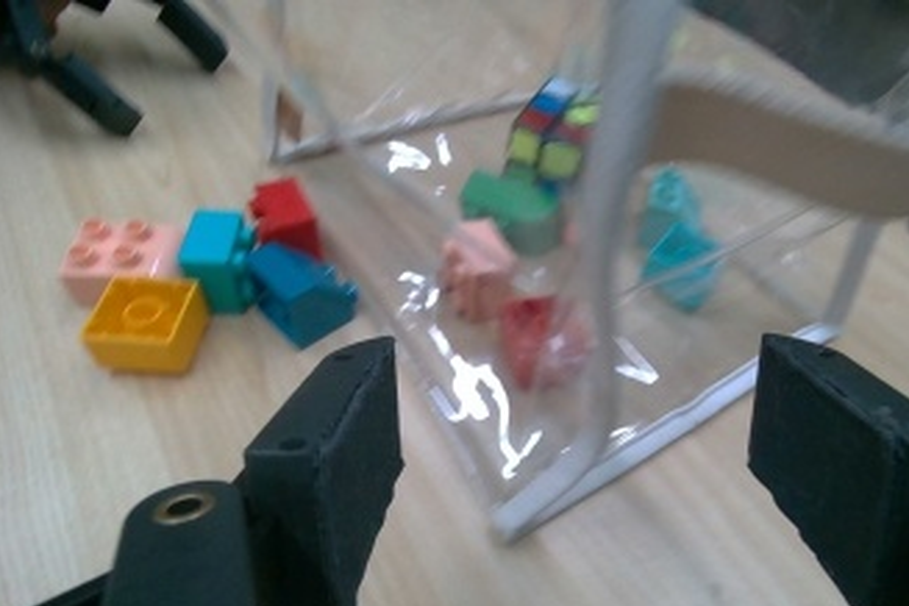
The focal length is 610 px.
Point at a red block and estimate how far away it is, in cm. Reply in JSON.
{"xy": [282, 212], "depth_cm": 25.8}
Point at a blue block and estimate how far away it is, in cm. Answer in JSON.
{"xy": [307, 301], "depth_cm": 23.7}
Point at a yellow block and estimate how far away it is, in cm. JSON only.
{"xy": [151, 315], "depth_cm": 23.4}
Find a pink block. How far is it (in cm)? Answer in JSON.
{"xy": [479, 271], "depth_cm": 25.2}
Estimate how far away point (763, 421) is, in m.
0.097
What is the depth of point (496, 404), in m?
0.248
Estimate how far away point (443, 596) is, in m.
0.198
